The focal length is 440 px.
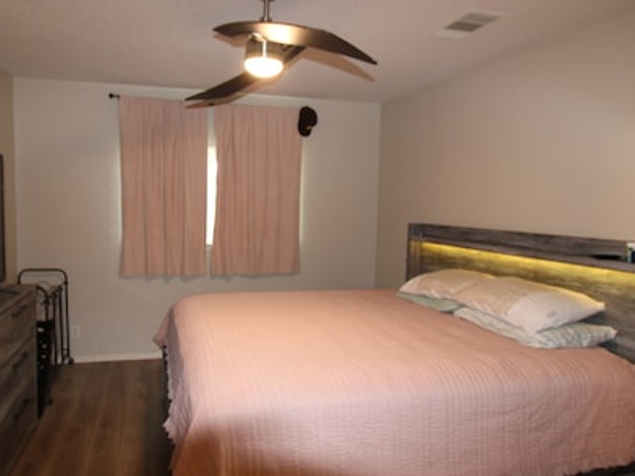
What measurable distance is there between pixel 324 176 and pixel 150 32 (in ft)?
7.45

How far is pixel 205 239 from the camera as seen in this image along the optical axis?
396 centimetres

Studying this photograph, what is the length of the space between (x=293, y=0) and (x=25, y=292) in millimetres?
2176

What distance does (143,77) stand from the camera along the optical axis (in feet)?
11.4

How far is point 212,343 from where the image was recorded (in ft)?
6.62

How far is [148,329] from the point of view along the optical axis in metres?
3.91

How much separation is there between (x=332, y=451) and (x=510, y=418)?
0.75 m

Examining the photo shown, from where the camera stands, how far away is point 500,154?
3163mm

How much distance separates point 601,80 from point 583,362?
4.81 feet

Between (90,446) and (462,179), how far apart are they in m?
3.11

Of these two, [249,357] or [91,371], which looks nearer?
[249,357]

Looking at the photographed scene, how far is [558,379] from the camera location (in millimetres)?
1952

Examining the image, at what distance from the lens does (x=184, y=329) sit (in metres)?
2.31

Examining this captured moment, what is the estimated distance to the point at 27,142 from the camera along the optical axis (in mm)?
3472

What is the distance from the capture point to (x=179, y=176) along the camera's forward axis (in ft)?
12.6

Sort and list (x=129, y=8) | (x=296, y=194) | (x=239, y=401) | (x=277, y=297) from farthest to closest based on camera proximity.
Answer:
(x=296, y=194), (x=277, y=297), (x=129, y=8), (x=239, y=401)

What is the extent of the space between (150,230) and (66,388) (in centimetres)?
144

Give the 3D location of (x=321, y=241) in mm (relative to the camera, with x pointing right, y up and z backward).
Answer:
(13, -33, -4498)

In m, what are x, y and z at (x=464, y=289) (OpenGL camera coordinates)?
(0.87, -0.31, -2.81)

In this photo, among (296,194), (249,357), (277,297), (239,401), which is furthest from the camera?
(296,194)

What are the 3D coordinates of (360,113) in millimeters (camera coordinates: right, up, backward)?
(404, 1245, -4533)

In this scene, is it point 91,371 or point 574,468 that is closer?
point 574,468

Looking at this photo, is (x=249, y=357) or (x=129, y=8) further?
(x=129, y=8)
